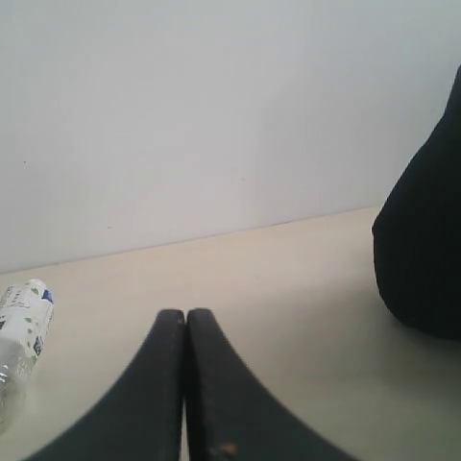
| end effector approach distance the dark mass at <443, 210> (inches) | 8.3 |
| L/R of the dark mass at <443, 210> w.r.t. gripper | right |
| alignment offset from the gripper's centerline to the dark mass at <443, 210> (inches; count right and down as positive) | (7.2, 1.7) |
